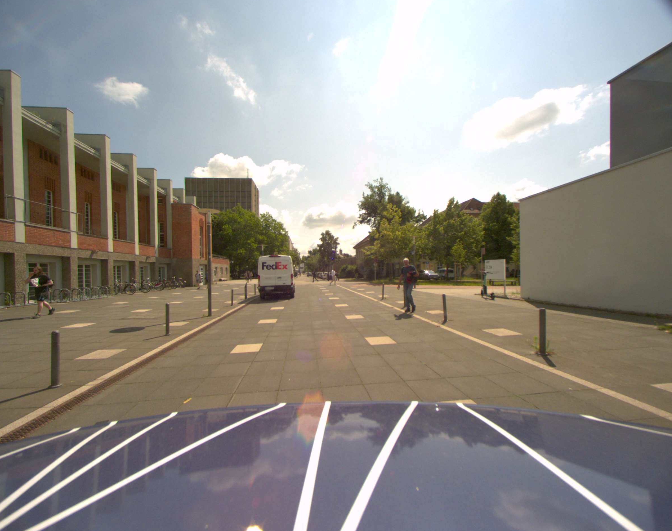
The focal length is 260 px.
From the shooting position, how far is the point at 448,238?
28728mm

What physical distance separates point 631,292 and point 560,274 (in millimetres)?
2193

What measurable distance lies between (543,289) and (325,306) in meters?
9.03

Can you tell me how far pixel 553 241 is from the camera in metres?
10.1

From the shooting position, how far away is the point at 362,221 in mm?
51591

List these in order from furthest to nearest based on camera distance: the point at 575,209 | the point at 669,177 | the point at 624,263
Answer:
the point at 575,209 > the point at 624,263 > the point at 669,177

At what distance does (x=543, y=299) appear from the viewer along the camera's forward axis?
1056 centimetres

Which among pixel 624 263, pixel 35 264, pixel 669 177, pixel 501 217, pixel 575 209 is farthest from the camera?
pixel 501 217

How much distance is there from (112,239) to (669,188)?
27.7 metres

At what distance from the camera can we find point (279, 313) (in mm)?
10367

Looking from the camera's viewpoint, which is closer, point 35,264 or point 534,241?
point 534,241

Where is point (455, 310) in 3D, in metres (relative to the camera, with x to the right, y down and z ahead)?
(4.47, 1.72, 9.76)

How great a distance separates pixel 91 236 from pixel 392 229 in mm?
26711

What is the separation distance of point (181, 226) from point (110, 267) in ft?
34.3

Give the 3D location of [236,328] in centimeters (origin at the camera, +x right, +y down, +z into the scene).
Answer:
(-308, 195, 772)

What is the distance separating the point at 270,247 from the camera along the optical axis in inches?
2866

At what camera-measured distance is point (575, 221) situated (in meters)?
9.39

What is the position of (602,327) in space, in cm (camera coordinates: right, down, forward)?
(669, 158, 664)

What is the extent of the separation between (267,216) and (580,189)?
67551 mm

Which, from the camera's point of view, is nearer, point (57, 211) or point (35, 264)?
point (35, 264)

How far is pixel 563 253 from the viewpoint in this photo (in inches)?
386

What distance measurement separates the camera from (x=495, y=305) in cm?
1085

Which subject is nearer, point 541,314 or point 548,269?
point 541,314
